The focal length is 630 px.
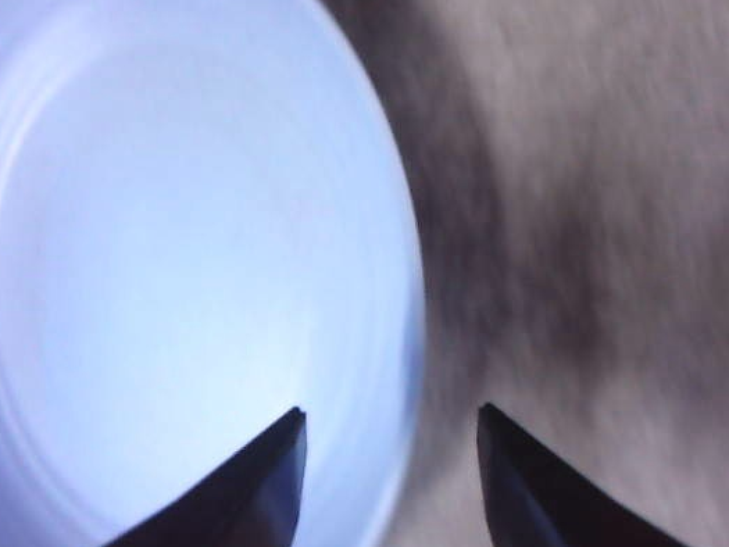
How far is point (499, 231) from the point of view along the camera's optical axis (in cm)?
14.8

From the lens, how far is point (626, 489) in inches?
5.36

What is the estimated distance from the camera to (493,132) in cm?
14.8

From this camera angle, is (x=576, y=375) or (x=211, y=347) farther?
(x=211, y=347)

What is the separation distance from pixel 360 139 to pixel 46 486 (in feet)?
0.518

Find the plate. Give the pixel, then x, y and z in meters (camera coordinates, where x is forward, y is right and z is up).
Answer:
[143, 278], at (0.201, -0.069, -0.002)

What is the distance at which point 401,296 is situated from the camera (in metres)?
0.160

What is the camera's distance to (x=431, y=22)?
15.5 cm

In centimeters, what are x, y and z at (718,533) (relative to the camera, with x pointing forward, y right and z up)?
(12.8, 7.4, -5.4)

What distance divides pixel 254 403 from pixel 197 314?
0.106 feet

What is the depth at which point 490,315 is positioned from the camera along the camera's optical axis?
0.490 feet

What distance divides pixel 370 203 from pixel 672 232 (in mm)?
72

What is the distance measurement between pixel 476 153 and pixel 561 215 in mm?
25

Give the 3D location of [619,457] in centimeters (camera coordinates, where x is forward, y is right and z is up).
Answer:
(13.7, 5.6, -4.1)

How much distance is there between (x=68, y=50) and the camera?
0.681 ft

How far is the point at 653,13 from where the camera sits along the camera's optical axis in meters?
0.131

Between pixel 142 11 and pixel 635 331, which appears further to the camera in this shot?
pixel 142 11

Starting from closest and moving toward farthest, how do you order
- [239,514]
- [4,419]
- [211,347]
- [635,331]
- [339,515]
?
[239,514] < [635,331] < [339,515] < [211,347] < [4,419]
